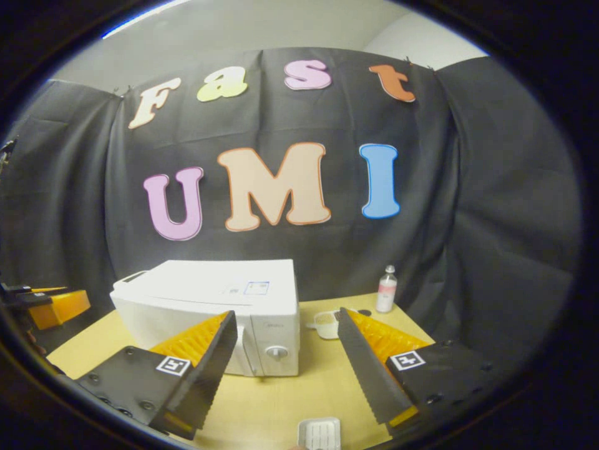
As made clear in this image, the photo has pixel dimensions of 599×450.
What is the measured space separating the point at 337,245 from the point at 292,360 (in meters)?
0.473

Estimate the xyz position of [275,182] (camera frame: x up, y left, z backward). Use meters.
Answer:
(0.161, 0.078, -0.643)

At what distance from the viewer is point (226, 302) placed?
0.323m

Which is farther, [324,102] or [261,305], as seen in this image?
[324,102]

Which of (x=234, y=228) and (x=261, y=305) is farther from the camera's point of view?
(x=234, y=228)

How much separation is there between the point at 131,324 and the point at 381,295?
2.458 ft

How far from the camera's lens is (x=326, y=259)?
71.0 centimetres

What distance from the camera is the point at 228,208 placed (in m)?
0.655

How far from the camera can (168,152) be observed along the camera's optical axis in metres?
0.606

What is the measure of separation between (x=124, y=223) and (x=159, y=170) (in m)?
0.346

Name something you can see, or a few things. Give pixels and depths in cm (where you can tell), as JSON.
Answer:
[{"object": "white ribbed tray", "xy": [319, 432]}, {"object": "microwave", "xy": [214, 305], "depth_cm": 31.2}, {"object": "white food dish", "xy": [326, 324], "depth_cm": 57.3}, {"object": "small bottle", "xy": [386, 289], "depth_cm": 58.5}]

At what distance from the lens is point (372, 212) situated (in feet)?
2.258

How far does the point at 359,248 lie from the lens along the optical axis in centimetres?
71.4

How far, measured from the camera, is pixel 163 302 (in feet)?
0.988

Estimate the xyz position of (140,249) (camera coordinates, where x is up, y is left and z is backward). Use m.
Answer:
(-0.121, 0.714, -0.679)

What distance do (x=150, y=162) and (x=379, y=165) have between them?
35.21 inches

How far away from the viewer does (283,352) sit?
0.306 metres
